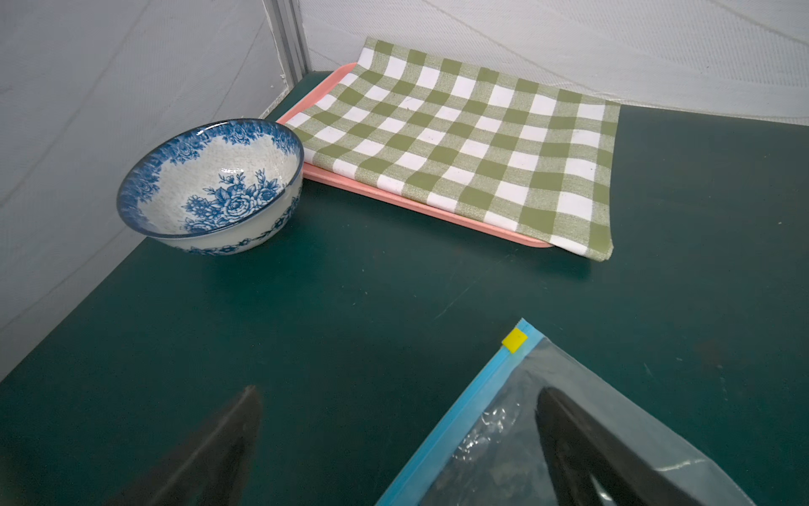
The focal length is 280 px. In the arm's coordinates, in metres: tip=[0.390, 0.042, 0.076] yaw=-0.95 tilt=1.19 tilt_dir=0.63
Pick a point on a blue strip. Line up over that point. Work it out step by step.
Blue strip: pixel (414, 480)
Where the gripper would land: (402, 441)
Offset right in the image ≈ 0.005 m
Offset up in the image ≈ -0.015 m
Image right, in the arm's axes = (cos(yaw), sin(yaw)) = (cos(-0.95), sin(-0.95)) = (0.582, -0.813)
Image up, in the arm's axes = (-sin(yaw), cos(yaw)) = (0.813, 0.582)
Move = offset right × image right + offset up × image up = 0.005 × (0.582, -0.813) + (-0.015) × (0.813, 0.582) = (-0.009, -0.013) m
Target = tip + move = (0.390, 0.042) + (-0.009, -0.013) = (0.381, 0.029) m
Distance to move = √((-0.009)² + (-0.013)²) = 0.016 m
Lined up before moving (within 0.02 m)? 0.016 < 0.02, so yes
